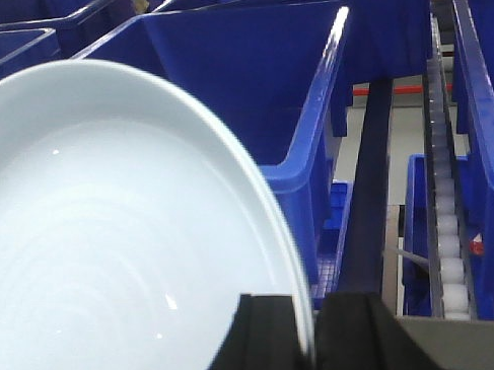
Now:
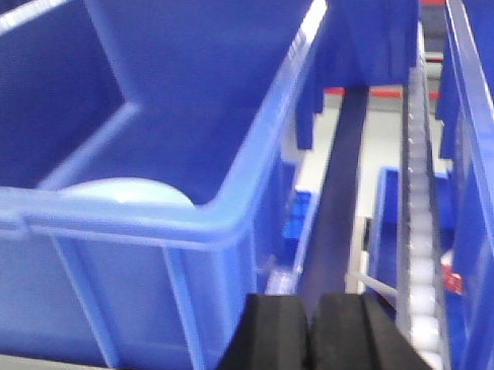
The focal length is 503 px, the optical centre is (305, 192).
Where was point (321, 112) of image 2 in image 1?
[351, 105]
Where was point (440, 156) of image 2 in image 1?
[458, 132]
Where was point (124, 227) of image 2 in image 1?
hidden
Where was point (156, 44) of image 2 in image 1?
[206, 57]
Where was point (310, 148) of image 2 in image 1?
[345, 136]
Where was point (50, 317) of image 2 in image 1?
hidden
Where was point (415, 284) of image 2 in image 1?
[442, 235]
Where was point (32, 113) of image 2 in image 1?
hidden
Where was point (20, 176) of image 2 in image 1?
hidden
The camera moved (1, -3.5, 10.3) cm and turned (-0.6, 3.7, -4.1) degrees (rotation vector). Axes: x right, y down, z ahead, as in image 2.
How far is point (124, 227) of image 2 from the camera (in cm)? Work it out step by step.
Same point in image 1: hidden, so can't triangulate
Depth by eye ≈ 27.7 cm
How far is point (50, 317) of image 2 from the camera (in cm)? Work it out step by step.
Same point in image 1: hidden, so can't triangulate
Depth by eye ≈ 35.9 cm
